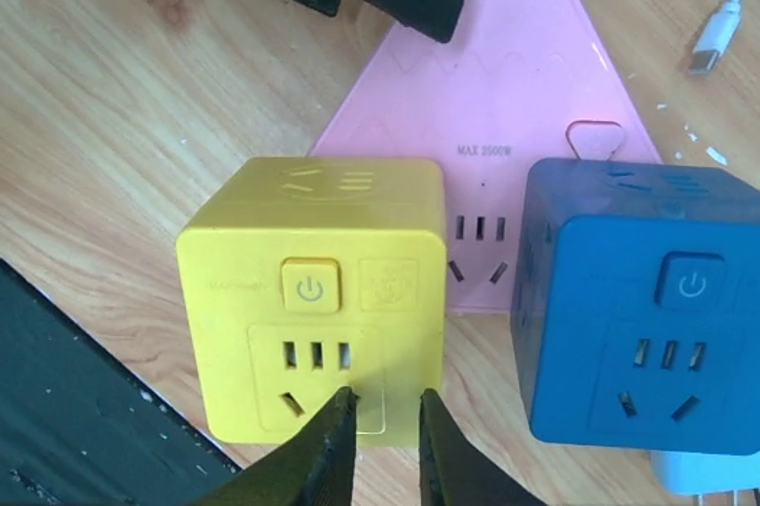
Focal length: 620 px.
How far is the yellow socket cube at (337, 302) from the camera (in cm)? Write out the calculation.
Actual size ~ 5.7 cm
Edge pixels: (186, 302), (443, 302)
Size in the image = 443 - 186 = 257 px
Depth = focal length * actual size / size in the image = 620 * 5.7 / 257 = 13.8 cm
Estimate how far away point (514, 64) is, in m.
0.173
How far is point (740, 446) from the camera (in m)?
0.151
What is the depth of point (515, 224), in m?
0.190
